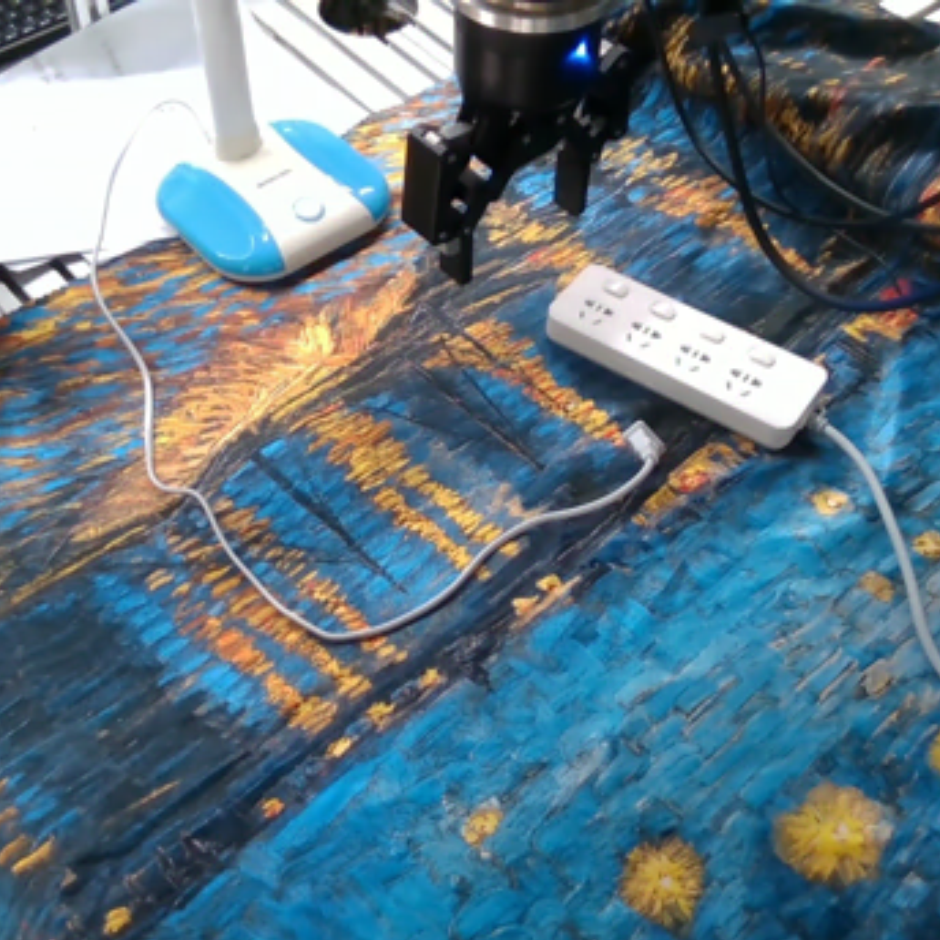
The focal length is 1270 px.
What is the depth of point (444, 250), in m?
0.703
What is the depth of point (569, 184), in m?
0.748
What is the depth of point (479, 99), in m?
0.637
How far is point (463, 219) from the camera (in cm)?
68.0
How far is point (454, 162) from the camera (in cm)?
64.5
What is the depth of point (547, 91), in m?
0.625
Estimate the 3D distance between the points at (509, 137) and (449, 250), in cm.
7.1
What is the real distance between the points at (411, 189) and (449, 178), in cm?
2.6
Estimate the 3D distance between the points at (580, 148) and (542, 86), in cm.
8.7
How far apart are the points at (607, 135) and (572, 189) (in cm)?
3.8
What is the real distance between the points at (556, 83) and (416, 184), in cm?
8.9
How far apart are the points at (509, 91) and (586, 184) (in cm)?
12.6
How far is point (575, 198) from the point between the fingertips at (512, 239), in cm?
4.6
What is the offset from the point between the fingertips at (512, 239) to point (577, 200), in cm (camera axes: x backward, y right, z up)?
-0.5, 3.9, 2.4
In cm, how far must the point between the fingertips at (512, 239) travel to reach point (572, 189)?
4.7
